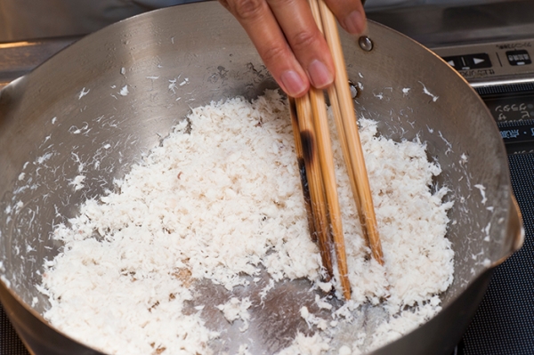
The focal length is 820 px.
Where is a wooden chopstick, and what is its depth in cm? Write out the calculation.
Pixel: (315, 181)
Edges: (303, 96), (329, 279)
Size in pixels = sqrt((329 - 303)**2 + (279 - 96)**2) = 185 px
Actual size ~ 14.7 cm
Depth = focal length * actual size / size in pixels = 820 * 14.7 / 185 = 65.2 cm
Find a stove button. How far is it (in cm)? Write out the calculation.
Pixel: (469, 61)
Edges: (445, 60), (490, 61)
Size in pixels = sqrt((490 - 445)**2 + (61 - 60)**2) = 45 px
Actual size ~ 4.1 cm
Depth = focal length * actual size / size in pixels = 820 * 4.1 / 45 = 74.7 cm
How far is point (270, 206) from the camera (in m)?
0.70
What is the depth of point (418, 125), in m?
0.71
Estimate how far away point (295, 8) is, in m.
0.58
